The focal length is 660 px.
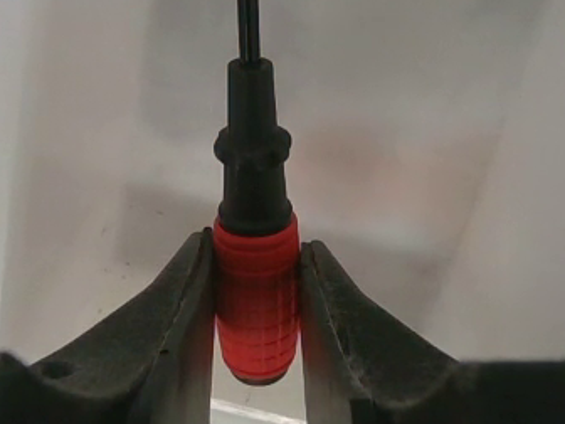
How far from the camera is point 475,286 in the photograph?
201 millimetres

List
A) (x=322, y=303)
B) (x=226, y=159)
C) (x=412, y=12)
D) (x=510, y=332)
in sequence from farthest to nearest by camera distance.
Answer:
(x=510, y=332), (x=412, y=12), (x=226, y=159), (x=322, y=303)

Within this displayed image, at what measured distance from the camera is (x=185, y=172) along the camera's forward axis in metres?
0.19

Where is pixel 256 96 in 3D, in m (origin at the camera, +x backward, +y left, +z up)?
(-0.118, 0.005, 0.021)

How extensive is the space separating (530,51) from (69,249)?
14.5cm

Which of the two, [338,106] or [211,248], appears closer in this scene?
[211,248]

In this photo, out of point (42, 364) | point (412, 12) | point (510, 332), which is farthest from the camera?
point (510, 332)

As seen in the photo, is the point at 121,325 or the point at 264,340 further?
the point at 264,340

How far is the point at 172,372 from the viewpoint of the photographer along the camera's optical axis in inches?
3.14

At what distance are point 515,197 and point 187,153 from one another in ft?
0.31

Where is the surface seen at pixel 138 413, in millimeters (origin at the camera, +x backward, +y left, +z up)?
(-61, 13, -18)

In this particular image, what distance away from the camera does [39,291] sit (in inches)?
8.34

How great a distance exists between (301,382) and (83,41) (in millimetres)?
127

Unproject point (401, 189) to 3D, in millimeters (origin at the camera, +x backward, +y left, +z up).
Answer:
(-189, -34, 7)

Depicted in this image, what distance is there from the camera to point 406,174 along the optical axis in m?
0.19

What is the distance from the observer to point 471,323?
8.15 inches

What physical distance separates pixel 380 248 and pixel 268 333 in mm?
64

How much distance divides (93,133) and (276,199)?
81mm

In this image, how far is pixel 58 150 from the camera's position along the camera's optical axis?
0.19 m

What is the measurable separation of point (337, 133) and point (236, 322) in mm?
66

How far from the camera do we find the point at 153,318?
9.6 cm

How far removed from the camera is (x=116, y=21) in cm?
17.3

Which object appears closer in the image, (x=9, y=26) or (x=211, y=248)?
(x=211, y=248)
